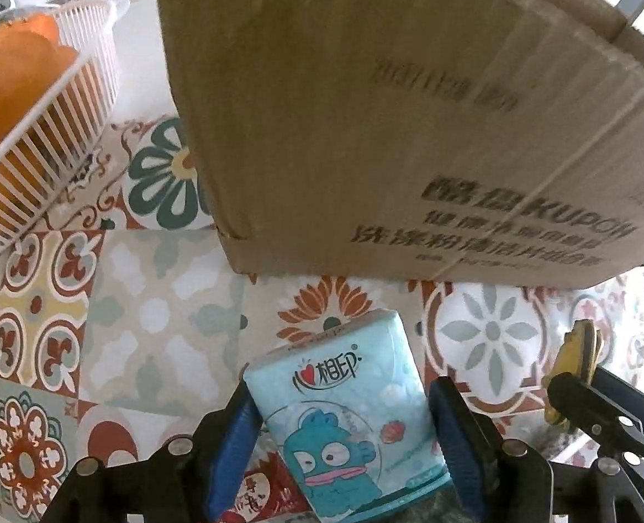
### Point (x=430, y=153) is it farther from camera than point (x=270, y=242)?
No.

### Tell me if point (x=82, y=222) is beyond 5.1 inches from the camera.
Yes.

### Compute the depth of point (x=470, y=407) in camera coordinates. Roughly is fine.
6 inches.

